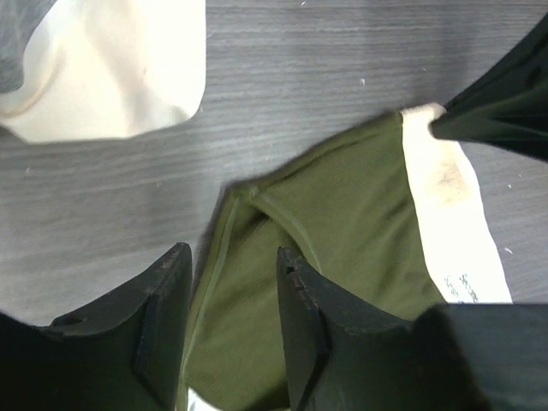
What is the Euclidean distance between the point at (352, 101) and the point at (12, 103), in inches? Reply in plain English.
The segment joining the point at (352, 101) and the point at (12, 103) has a length of 6.6 inches.
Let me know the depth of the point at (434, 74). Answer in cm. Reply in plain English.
In this image, the depth of the point at (434, 74) is roughly 23.6 centimeters.
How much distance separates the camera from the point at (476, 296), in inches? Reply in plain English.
In camera coordinates, the point at (476, 296) has a depth of 11.2 inches.
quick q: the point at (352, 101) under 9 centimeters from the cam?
No.
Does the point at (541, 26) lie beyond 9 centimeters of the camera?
Yes.
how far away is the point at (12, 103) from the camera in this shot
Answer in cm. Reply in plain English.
In camera coordinates, the point at (12, 103) has a depth of 13.7 centimeters.
